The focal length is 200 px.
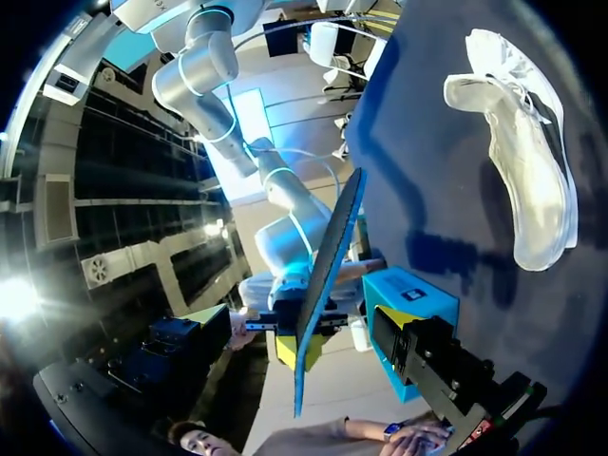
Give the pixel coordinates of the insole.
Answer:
(327, 275)

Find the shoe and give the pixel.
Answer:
(528, 181)

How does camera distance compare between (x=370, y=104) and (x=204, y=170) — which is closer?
(x=370, y=104)

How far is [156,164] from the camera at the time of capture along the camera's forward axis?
347.4cm

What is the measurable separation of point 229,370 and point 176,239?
358.7 centimetres

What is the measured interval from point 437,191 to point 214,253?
545.4cm

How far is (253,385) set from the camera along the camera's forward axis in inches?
153.29

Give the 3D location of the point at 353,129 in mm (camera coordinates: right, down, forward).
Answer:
(230, -457, 788)

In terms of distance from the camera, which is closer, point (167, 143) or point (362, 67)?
point (362, 67)

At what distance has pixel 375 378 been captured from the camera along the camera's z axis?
5.163 ft

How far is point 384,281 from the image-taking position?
1.899 feet

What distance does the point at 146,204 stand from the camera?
3.22 m

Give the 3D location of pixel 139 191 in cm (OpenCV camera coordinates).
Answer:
(-331.3, -83.9, 303.0)

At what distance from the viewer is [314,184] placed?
228.4cm

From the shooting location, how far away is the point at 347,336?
233.1 centimetres

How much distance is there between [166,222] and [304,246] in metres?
4.45

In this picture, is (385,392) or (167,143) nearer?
(385,392)

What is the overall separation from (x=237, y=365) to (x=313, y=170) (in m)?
5.24

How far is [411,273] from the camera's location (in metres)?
0.57
